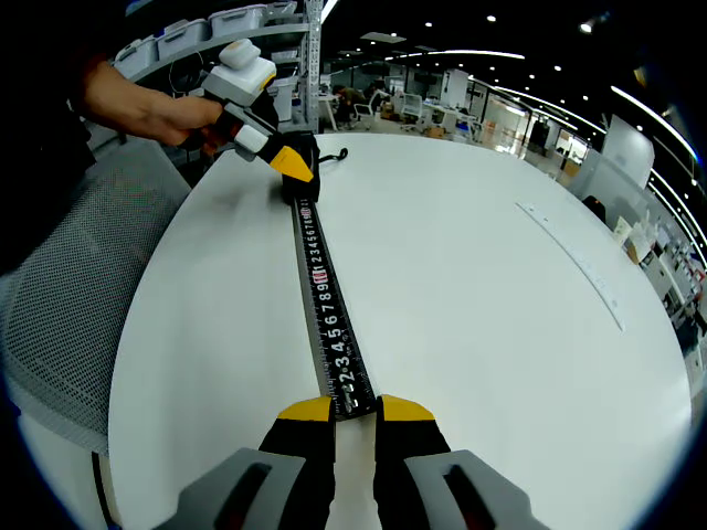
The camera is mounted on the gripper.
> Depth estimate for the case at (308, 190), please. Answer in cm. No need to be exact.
approximately 26 centimetres
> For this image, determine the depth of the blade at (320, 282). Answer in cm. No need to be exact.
approximately 18 centimetres
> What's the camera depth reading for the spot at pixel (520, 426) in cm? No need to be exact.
approximately 11 centimetres
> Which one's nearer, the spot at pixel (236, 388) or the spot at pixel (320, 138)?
the spot at pixel (236, 388)
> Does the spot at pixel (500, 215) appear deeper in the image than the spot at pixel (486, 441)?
yes
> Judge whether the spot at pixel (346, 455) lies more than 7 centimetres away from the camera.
yes
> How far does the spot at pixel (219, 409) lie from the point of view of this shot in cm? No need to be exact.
approximately 11 centimetres
